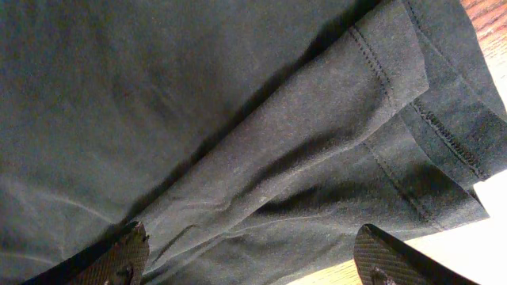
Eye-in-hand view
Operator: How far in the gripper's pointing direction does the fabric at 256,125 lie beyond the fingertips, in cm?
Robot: 7.6 centimetres
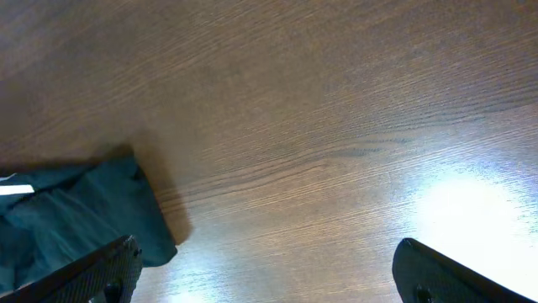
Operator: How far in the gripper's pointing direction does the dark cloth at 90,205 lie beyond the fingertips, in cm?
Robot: 23.3 centimetres
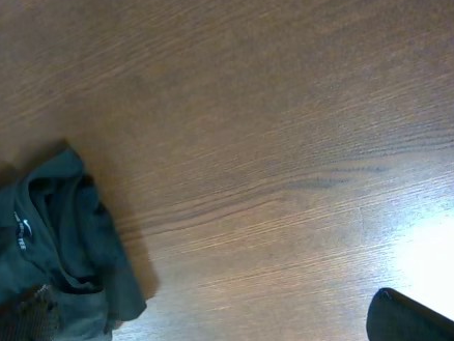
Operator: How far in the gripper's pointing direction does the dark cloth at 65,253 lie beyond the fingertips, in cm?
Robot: 22.0 centimetres
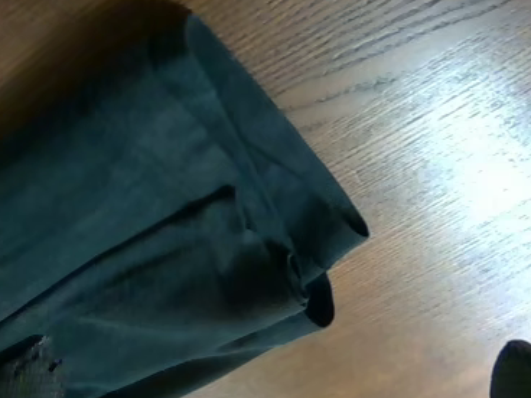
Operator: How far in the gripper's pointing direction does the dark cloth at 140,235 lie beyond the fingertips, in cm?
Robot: 9.6 centimetres
